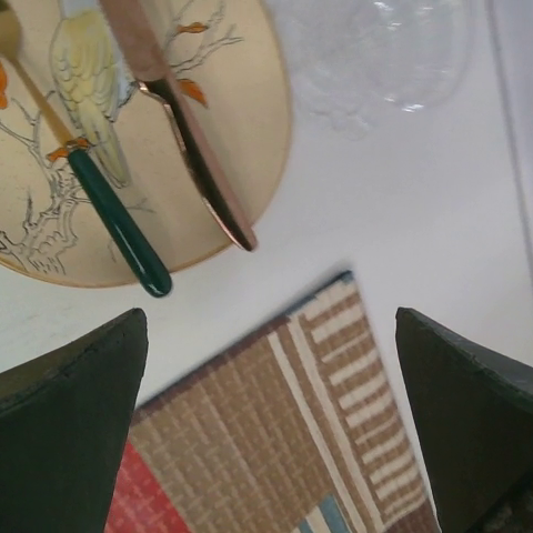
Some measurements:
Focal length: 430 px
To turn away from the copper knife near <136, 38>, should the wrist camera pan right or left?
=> right
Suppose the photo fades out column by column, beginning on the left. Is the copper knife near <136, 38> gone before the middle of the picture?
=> yes
